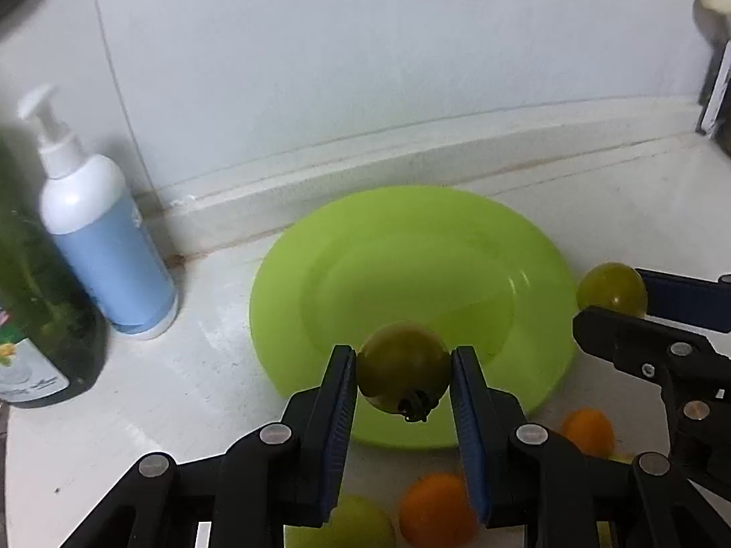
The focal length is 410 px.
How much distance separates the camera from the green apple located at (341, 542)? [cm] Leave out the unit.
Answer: 13.6
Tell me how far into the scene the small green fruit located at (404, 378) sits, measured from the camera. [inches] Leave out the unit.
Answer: 4.2
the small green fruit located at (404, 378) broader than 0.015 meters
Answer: Yes
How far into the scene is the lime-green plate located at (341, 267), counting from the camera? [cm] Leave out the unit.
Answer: 29.9
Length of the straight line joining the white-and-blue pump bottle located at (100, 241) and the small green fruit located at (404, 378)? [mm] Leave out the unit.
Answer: 196
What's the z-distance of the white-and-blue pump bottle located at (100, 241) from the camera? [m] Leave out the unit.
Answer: 0.189
